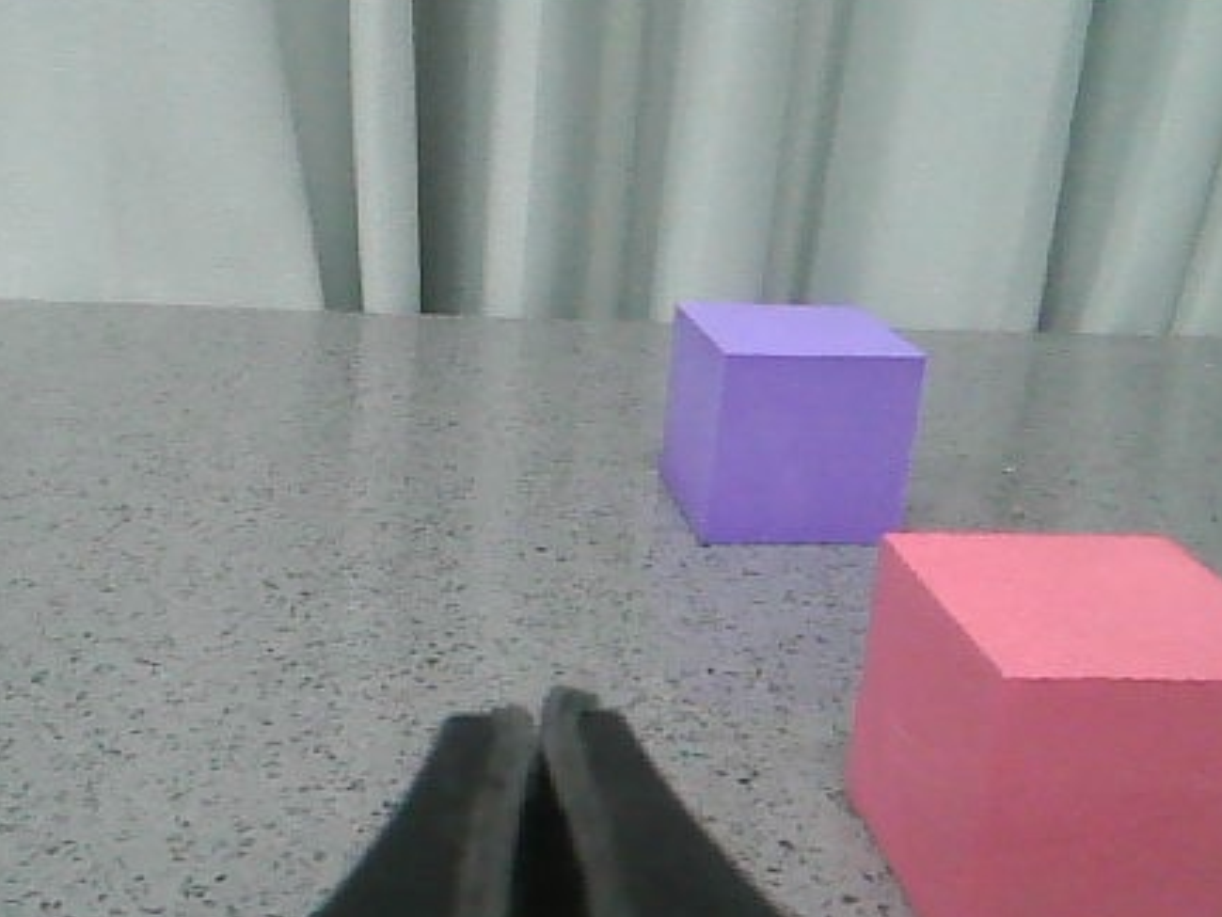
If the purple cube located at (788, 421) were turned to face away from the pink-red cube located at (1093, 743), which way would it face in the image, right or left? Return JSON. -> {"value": "left"}
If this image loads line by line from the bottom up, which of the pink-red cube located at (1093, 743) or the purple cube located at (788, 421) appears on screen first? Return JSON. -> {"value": "the pink-red cube"}
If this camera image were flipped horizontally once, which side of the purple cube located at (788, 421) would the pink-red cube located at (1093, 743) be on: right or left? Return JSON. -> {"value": "left"}
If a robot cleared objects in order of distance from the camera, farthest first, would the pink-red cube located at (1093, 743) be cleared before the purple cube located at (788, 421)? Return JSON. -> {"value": "no"}
